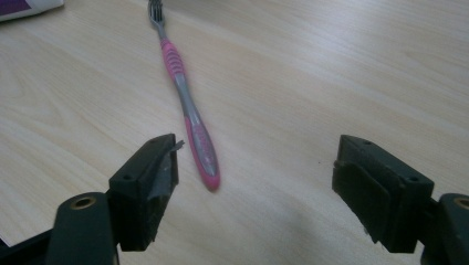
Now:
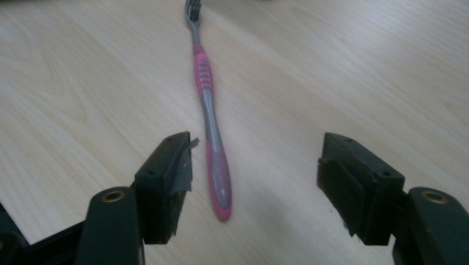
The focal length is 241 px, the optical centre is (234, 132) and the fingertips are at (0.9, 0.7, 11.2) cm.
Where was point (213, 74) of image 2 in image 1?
[183, 62]
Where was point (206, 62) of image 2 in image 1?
[174, 51]
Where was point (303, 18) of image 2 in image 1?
[260, 4]
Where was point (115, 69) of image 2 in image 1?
[87, 73]
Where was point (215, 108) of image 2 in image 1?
[189, 91]
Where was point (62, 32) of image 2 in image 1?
[31, 51]
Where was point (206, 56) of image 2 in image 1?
[173, 47]
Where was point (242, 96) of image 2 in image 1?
[215, 76]
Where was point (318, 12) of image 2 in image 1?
out of view
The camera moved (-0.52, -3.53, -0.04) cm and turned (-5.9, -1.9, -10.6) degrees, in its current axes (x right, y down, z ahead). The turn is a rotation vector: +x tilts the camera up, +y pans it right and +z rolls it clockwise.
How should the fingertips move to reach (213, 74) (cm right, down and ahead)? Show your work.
Same point in image 1: (183, 62)
Lens distortion: small
With the camera's turn undone = (183, 62) rotated by (5.9, 1.9, 10.6) degrees = (206, 27)
Parallax in y = 27 − 74 = -47 px
Pixels from centre = 27 − 132 = -105 px
Depth = (focal length × move down − pixels from centre × move ahead) ÷ parallax = (241 × (-3.53) − (-105) × (-0.04)) ÷ (-47) = (-850.73 − 4.2) ÷ (-47) = -854.93 ÷ (-47) = 18.2 cm
Right of the camera = (x − centre x) × depth ÷ focal length = (213 − 234) × 18.2 ÷ 241 = -1.6 cm
Down from the camera = (y − centre y) × depth ÷ focal length = (74 − 132) × 18.2 ÷ 241 = -4.4 cm
Offset = (right, down, depth) − fingertips = (-1.6, -4.4, 18.2) − (0.9, 0.7, 11.2) = (-2.5, -5.1, 7.0) cm
Would the fingertips close on that exact spot? no
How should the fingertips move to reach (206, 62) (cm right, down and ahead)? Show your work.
Same point in image 1: (174, 51)
Lens distortion: small
With the camera's turn undone = (174, 51) rotated by (5.9, 1.9, 10.6) degrees = (199, 14)
Parallax in y = 14 − 62 = -48 px
Pixels from centre = 14 − 132 = -118 px
Depth = (focal length × move down − pixels from centre × move ahead) ÷ parallax = (241 × (-3.53) − (-118) × (-0.04)) ÷ (-48) = (-850.73 − 4.72) ÷ (-48) = -855.45 ÷ (-48) = 17.8 cm
Right of the camera = (x − centre x) × depth ÷ focal length = (206 − 234) × 17.8 ÷ 241 = -2.1 cm
Down from the camera = (y − centre y) × depth ÷ focal length = (62 − 132) × 17.8 ÷ 241 = -5.2 cm
Offset = (right, down, depth) − fingertips = (-2.1, -5.2, 17.8) − (0.9, 0.7, 11.2) = (-3.0, -5.9, 6.6) cm
Would the fingertips close on that exact spot? no
